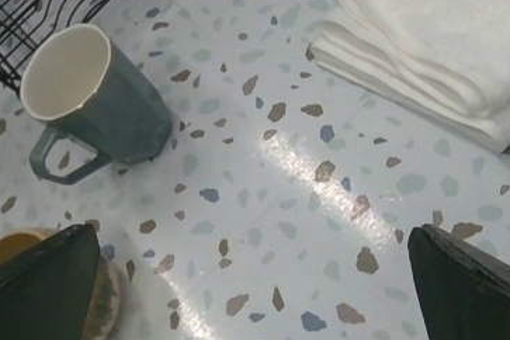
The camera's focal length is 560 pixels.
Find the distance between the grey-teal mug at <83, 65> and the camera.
Around 44.1 cm.
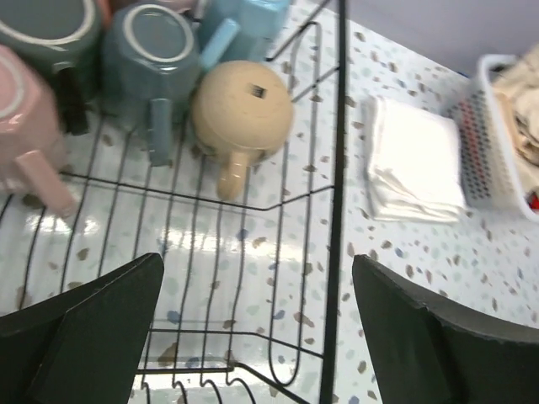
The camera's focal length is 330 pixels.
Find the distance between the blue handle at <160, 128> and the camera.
Around 27.4 cm.
